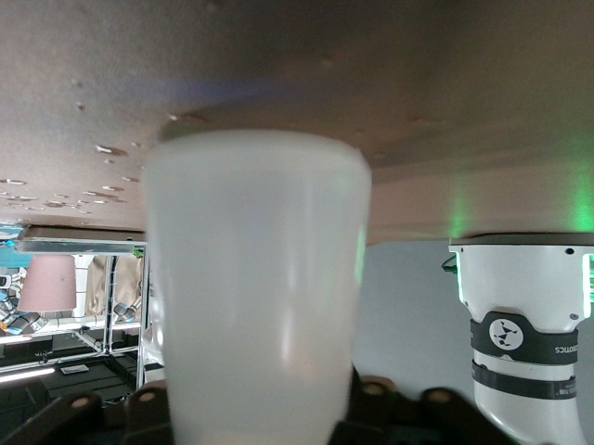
distance camera to the point at [39, 288]: 0.524 meters
distance camera to the point at [490, 324]: 0.445 meters
distance camera to the point at [124, 113]: 0.084 meters
distance camera to the point at [15, 134]: 0.103 meters
distance camera to the point at [199, 315]: 0.091 meters
distance camera to the point at [65, 250]: 0.507 meters
the point at [490, 324] → the point at [124, 113] length: 0.481 meters
